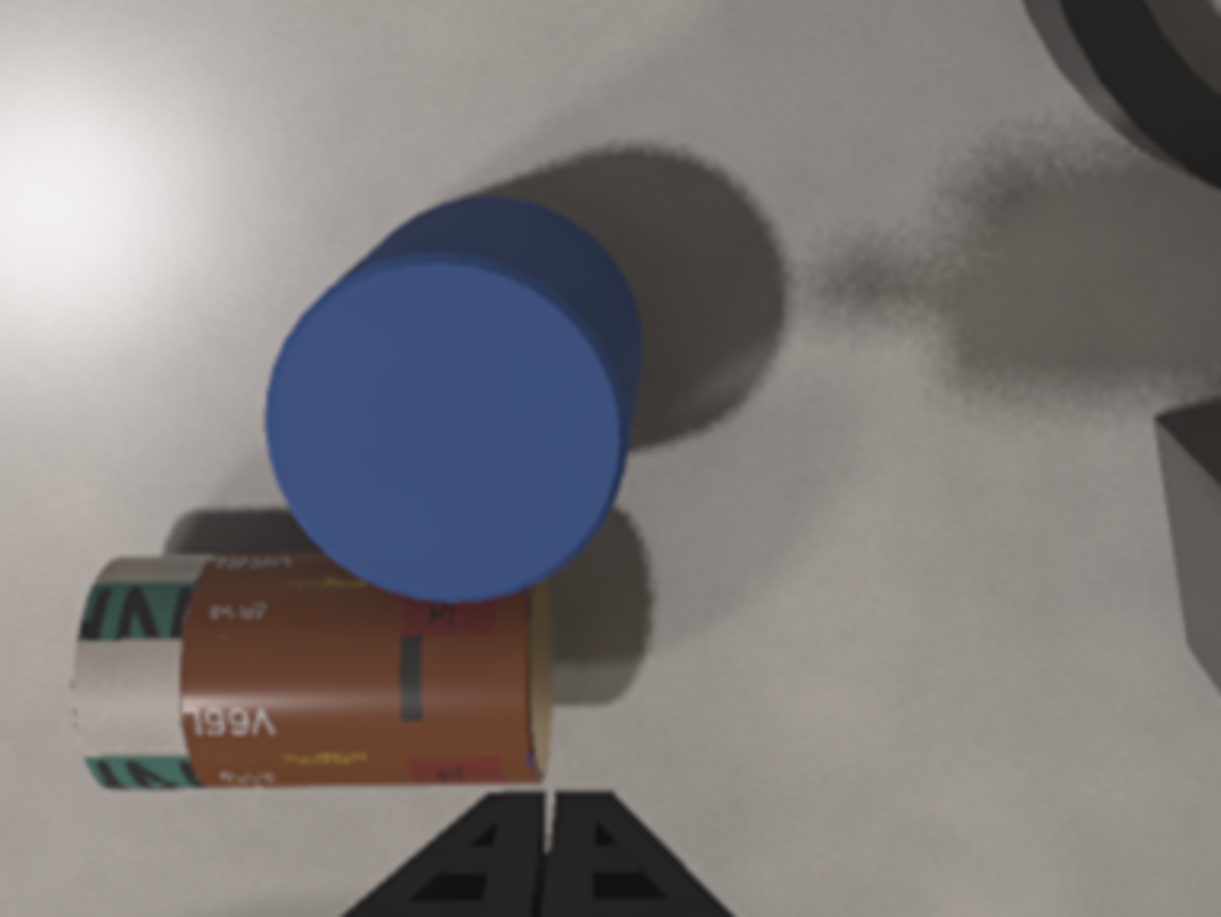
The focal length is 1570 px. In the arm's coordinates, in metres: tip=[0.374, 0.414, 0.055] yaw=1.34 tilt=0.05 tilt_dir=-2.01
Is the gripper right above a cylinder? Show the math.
Cylinder: at (459, 402)
Where the gripper would land: (618, 449)
Gap right in the picture ≈ -0.016 m
Gap up in the picture ≈ 0.020 m
Picture right, in the arm's axes = (cos(yaw), sin(yaw)) = (cos(1.34), sin(1.34)) = (0.229, 0.973)
Picture up, in the arm's axes = (-sin(yaw), cos(yaw)) = (-0.973, 0.229)
Move = gap right × picture right + gap up × picture up = -0.016 × (0.229, 0.973) + 0.020 × (-0.973, 0.229) = (-0.023, -0.011) m
Target = tip + move = (0.374, 0.414) + (-0.023, -0.011) = (0.351, 0.403) m
Distance to move = √((-0.023)² + (-0.011)²) = 0.025 m
Lined up (within 0.02 m)? 0.025 ≥ 0.02, so no
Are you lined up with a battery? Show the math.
Battery: at (306, 678)
Where the gripper would land: (618, 449)
Gap right in the picture ≈ -0.040 m
Gap up in the picture ≈ -0.023 m
Picture right, in the arm's axes = (cos(yaw), sin(yaw)) = (cos(1.34), sin(1.34)) = (0.229, 0.973)
Picture up, in the arm's axes = (-sin(yaw), cos(yaw)) = (-0.973, 0.229)
Move = gap right × picture right + gap up × picture up = -0.040 × (0.229, 0.973) + (-0.023) × (-0.973, 0.229) = (0.013, -0.044) m
Target = tip + move = (0.374, 0.414) + (0.013, -0.044) = (0.387, 0.370) m
Distance to move = √(0.013² + (-0.044)²) = 0.046 m
Lined up (within 0.02 m)? 0.046 ≥ 0.02, so no
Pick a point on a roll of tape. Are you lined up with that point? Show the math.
Roll of tape: at (1152, 81)
Where the gripper would land: (618, 449)
Gap right in the picture ≈ 0.066 m
Gap up in the picture ≈ 0.055 m
Picture right, in the arm's axes = (cos(yaw), sin(yaw)) = (cos(1.34), sin(1.34)) = (0.229, 0.973)
Picture up, in the arm's axes = (-sin(yaw), cos(yaw)) = (-0.973, 0.229)
Move = gap right × picture right + gap up × picture up = 0.066 × (0.229, 0.973) + 0.055 × (-0.973, 0.229) = (-0.038, 0.077) m
Target = tip + move = (0.374, 0.414) + (-0.038, 0.077) = (0.336, 0.491) m
Distance to move = √((-0.038)² + 0.077²) = 0.086 m
Lined up (within 0.02 m)? 0.086 ≥ 0.02, so no
